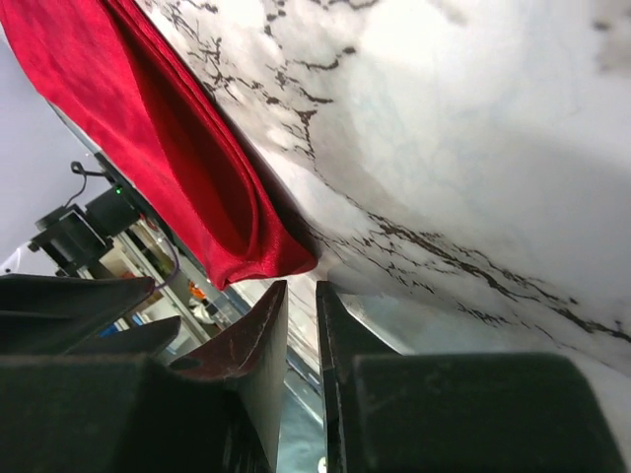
Range to the spot at pixel (176, 205)?
A) 111.7 cm
B) 55.8 cm
C) 27.9 cm
C
please estimate depth for the spot at pixel (328, 319)
A) 20.8 cm
B) 10.4 cm
B
Tell me the distance from the viewpoint to the spot at pixel (255, 29).
A) 3.7 cm
B) 7.3 cm
B
